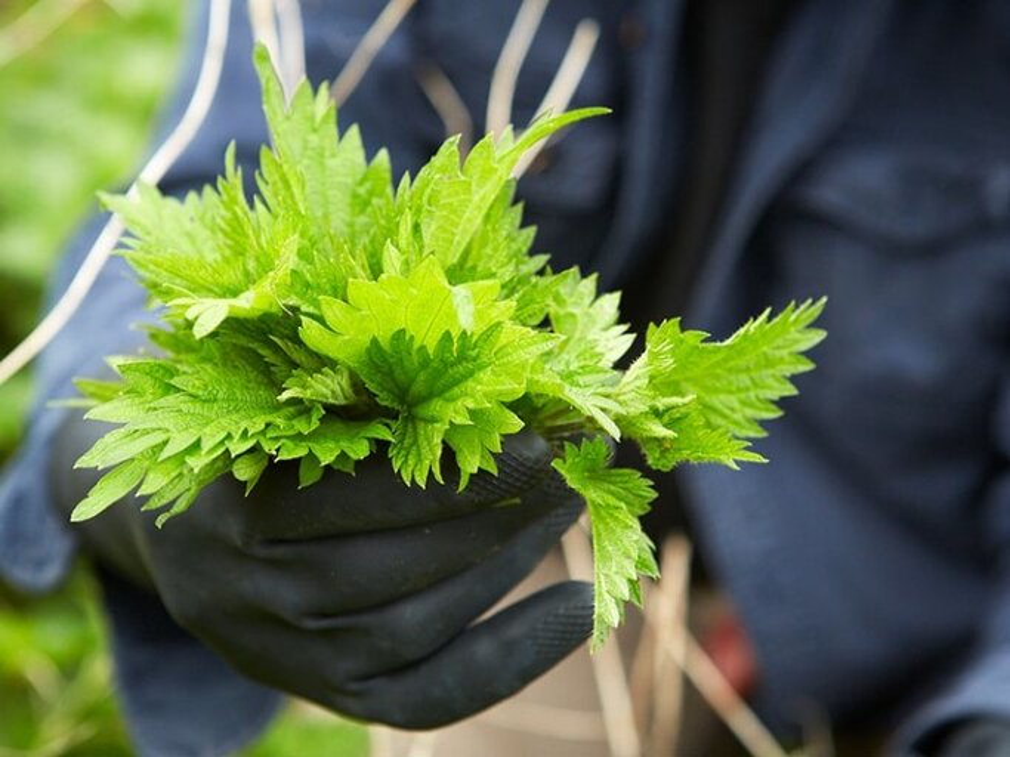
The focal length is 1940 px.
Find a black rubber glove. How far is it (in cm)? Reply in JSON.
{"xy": [360, 578], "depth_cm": 56.7}
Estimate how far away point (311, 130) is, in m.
0.536
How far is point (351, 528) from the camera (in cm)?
55.8
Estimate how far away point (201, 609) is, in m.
0.604
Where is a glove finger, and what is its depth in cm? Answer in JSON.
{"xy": [392, 558], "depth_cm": 56.5}
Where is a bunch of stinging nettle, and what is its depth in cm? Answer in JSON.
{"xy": [405, 339], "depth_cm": 48.7}
